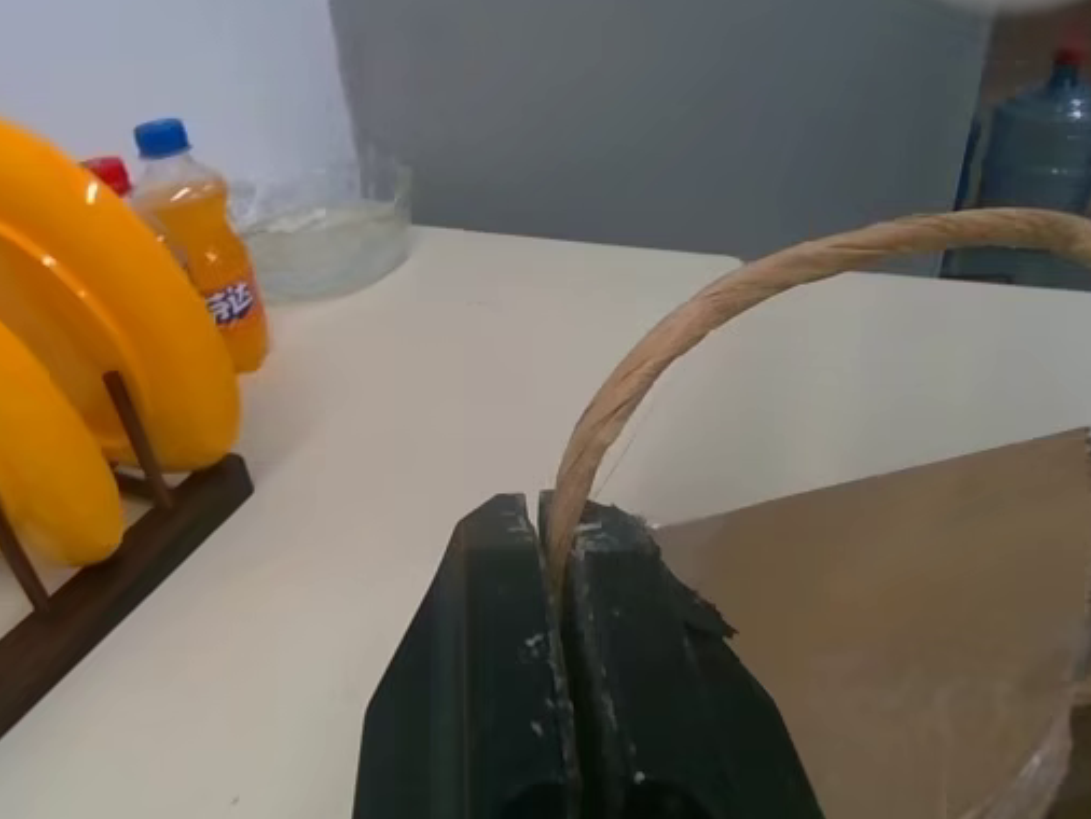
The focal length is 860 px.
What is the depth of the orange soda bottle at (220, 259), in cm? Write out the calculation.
Actual span ~ 14.3 cm
Opposite edges: (138, 128), (267, 333)
Span in the image = sqrt((267 - 138)**2 + (333 - 128)**2) = 242 px
Depth = focal length * actual span / span in the image = 860 * 14.3 / 242 = 50.8 cm
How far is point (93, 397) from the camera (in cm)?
39.7
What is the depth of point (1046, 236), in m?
0.08
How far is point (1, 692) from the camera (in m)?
0.33
